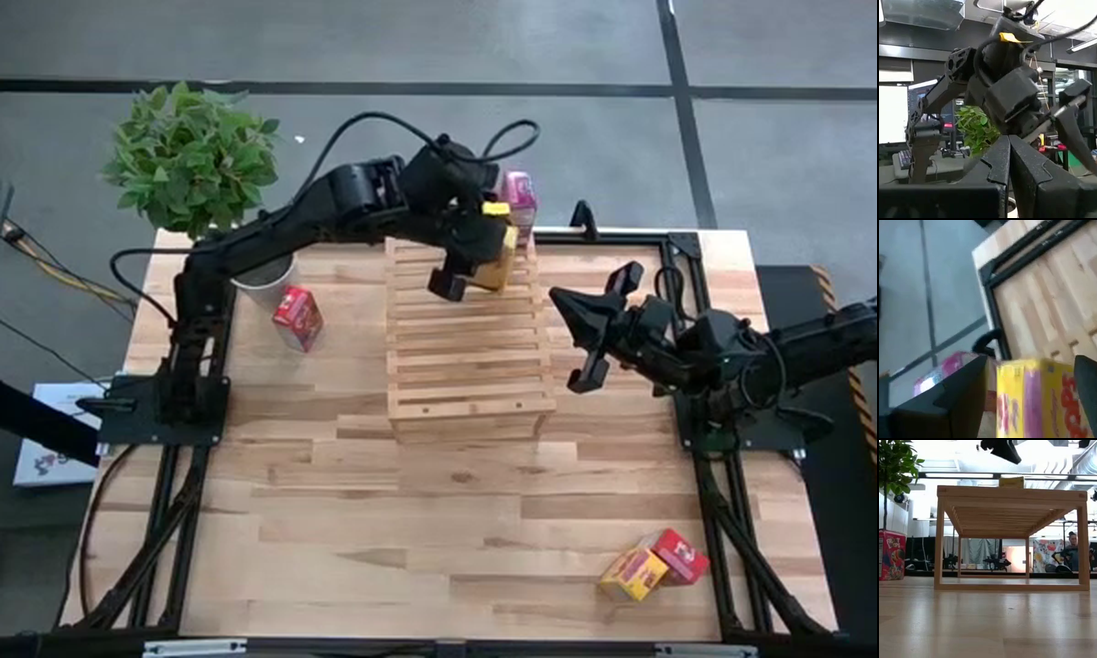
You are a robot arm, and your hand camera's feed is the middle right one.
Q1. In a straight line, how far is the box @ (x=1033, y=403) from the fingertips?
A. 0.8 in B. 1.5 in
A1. B

